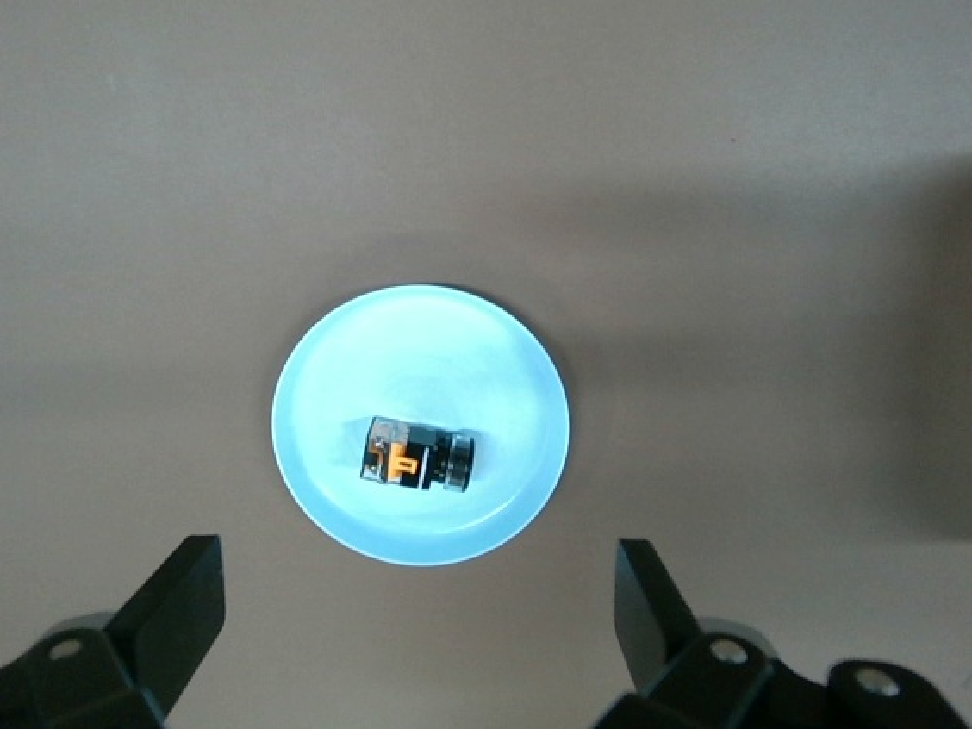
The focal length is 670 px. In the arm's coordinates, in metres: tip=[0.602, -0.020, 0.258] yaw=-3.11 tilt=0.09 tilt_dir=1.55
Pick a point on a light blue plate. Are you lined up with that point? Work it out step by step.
Light blue plate: at (438, 357)
Going straight down, the gripper lands at: (445, 348)
Offset right in the image ~ -0.004 m
Offset up in the image ~ -0.006 m
Image right, in the arm's axes = (cos(yaw), sin(yaw)) = (cos(-3.11), sin(-3.11)) = (-1.000, -0.032)
Image up, in the arm's axes = (-sin(yaw), cos(yaw)) = (0.032, -1.000)
Move = offset right * image right + offset up * image up = -0.004 * (-1.000, -0.032) + (-0.006) * (0.032, -1.000) = (0.004, 0.006) m
Goal = tip + move = (0.602, -0.020) + (0.004, 0.006) = (0.606, -0.014) m
Distance to move = sqrt(0.004**2 + 0.006**2) = 0.007 m
Lined up (within 0.02 m)? 0.007 < 0.02, so yes
